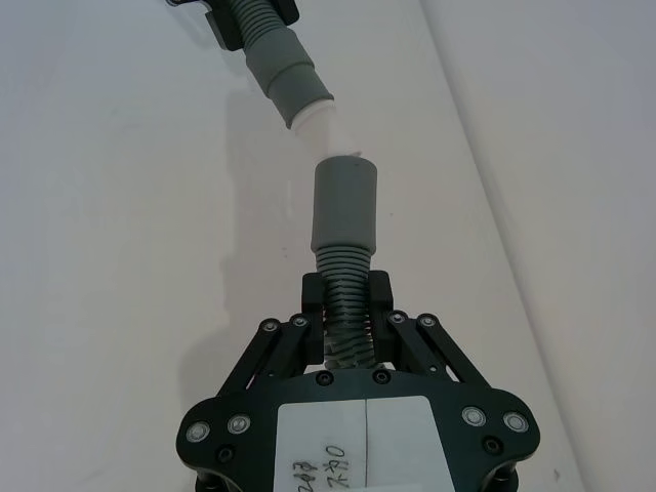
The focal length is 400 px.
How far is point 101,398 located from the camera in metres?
0.196

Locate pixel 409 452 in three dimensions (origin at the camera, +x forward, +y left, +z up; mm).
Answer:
(98, -19, -51)

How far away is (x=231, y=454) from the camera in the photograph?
0.329ft

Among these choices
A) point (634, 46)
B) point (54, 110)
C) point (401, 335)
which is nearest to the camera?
point (401, 335)

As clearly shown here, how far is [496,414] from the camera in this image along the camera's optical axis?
0.352 feet

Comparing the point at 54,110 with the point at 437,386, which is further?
the point at 54,110

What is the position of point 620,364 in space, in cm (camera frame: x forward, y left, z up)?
(33.6, -24.5, -10.0)

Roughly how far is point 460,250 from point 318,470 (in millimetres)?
241

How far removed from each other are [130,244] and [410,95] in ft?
0.737

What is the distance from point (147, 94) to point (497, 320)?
0.941 ft

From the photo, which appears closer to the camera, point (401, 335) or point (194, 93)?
point (401, 335)

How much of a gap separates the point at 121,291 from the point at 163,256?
0.027 metres

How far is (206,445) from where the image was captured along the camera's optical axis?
10.1 cm

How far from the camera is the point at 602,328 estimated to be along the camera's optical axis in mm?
335

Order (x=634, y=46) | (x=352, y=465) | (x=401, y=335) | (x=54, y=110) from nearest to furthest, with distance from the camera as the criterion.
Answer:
(x=352, y=465) < (x=401, y=335) < (x=54, y=110) < (x=634, y=46)

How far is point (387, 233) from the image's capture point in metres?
0.287

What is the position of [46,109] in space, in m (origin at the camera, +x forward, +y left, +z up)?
(0.206, 0.147, 0.071)

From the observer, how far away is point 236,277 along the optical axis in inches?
9.11

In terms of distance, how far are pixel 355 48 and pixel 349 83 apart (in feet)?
0.097

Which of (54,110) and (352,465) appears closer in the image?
(352,465)

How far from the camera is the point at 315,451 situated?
9.9cm

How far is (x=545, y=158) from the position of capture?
340 mm
